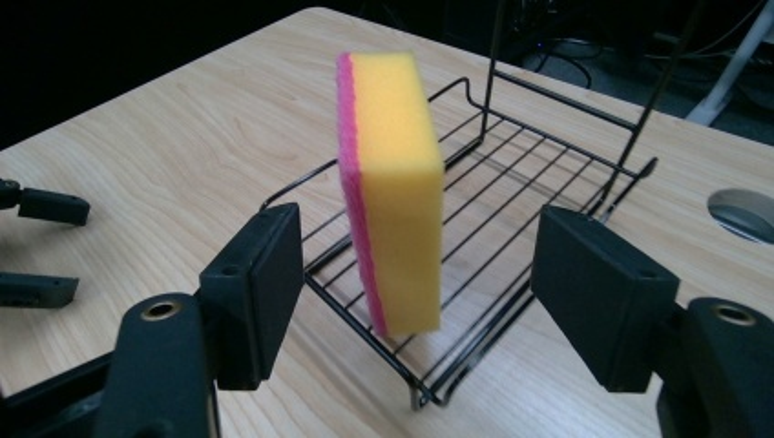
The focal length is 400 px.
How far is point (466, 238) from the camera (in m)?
0.268
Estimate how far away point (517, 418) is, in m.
0.194
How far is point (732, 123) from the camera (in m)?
1.367
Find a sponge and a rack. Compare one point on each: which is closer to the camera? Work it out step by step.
Sponge: pixel (391, 161), depth ≈ 11.0 cm
Rack: pixel (517, 168), depth ≈ 31.1 cm
Comparison: 11.0 < 31.1
Closer: sponge
